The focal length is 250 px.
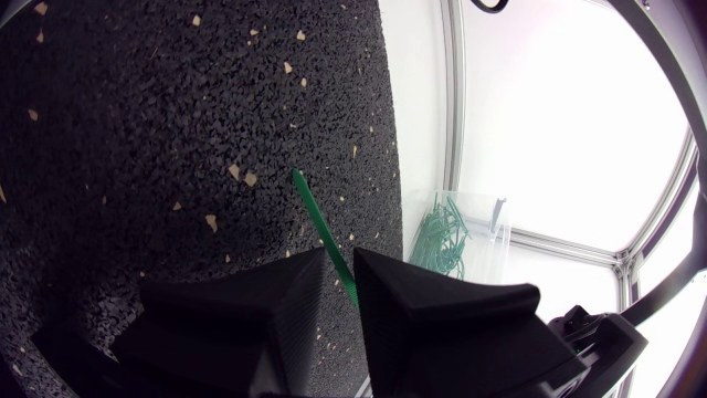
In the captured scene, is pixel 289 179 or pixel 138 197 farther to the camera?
pixel 289 179

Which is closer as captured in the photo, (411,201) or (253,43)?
(253,43)

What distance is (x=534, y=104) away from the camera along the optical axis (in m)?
0.418

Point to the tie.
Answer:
[315,210]

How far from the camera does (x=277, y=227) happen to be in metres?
0.113

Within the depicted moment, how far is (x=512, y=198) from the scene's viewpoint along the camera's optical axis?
1.975 ft

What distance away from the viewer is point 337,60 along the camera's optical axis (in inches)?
4.86

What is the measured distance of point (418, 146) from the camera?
342 millimetres

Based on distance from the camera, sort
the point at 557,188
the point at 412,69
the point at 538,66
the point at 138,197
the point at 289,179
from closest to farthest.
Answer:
the point at 138,197, the point at 289,179, the point at 412,69, the point at 538,66, the point at 557,188

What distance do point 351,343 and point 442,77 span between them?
1.548 ft

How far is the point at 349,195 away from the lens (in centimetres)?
16.7

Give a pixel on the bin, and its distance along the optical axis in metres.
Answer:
[458,239], 0.414 metres

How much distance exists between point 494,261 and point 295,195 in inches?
14.69

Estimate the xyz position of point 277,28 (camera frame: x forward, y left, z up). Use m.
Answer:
(0.084, 0.026, 0.064)

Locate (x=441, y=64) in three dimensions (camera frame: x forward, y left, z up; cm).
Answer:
(41.2, -18.6, 23.2)

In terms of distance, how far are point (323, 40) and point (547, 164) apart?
2.108ft

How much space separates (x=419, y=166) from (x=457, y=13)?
0.326 meters

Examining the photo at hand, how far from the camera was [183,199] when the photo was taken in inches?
2.74

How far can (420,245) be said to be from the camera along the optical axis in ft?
1.415
